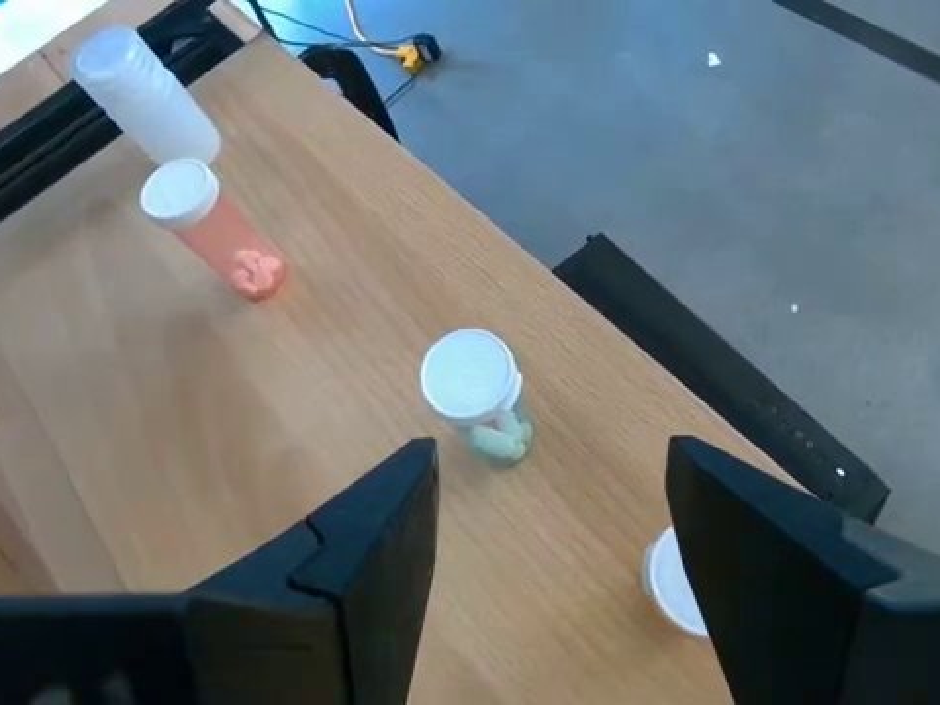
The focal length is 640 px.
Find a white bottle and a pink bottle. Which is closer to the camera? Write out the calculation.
White bottle: pixel (122, 75), depth ≈ 26.1 cm
Pink bottle: pixel (187, 204), depth ≈ 22.3 cm
Compare the depths: 22.3 < 26.1
Closer to the camera: pink bottle
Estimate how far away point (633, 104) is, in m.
1.531
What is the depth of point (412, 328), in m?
0.252
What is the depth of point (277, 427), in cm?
24.4
